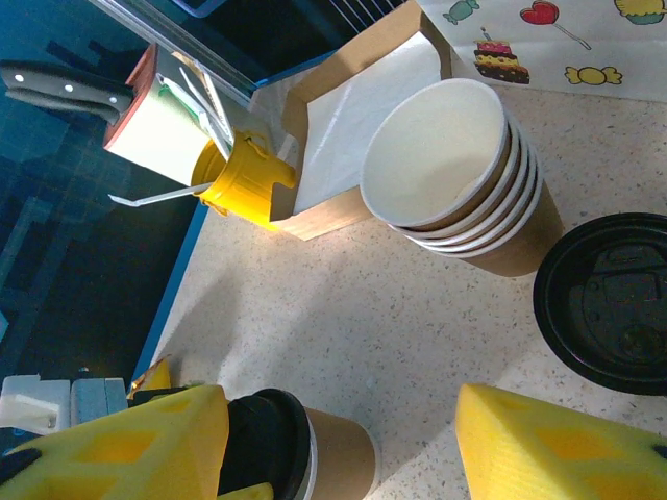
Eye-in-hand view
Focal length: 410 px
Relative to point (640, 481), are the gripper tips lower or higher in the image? higher
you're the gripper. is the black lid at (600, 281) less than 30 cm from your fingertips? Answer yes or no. yes
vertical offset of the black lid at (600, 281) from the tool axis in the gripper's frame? down by 4.5 cm
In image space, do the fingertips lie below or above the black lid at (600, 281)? below
